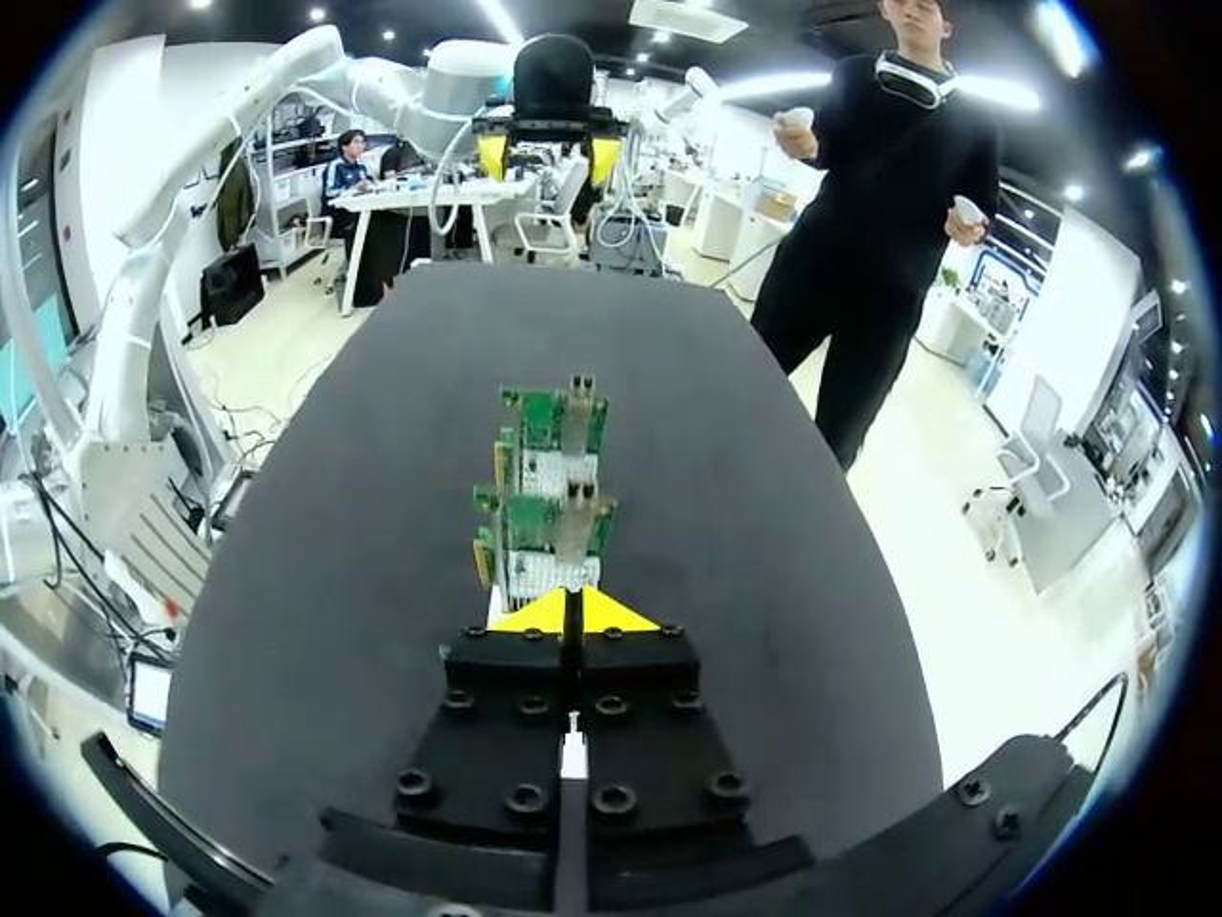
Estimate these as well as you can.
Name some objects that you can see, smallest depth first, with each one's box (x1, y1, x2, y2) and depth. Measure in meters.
white desk: [334, 174, 538, 315]; 1.739 m
white office chair: [306, 216, 346, 296]; 2.194 m
white office chair: [514, 157, 590, 260]; 2.325 m
white desk: [729, 212, 792, 302]; 2.601 m
white desk: [693, 187, 745, 262]; 3.308 m
white desk: [663, 170, 706, 218]; 4.512 m

